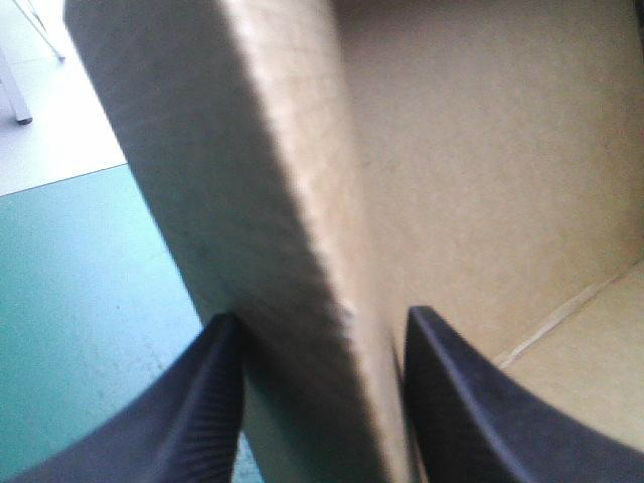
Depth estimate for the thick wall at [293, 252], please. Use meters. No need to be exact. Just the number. 0.09
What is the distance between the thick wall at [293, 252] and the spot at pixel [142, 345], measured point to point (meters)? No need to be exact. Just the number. 0.38
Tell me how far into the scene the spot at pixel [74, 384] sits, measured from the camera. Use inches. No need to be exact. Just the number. 16
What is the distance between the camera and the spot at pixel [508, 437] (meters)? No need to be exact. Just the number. 0.07
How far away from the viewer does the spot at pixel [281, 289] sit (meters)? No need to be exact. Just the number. 0.10
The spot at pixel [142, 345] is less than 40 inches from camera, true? yes
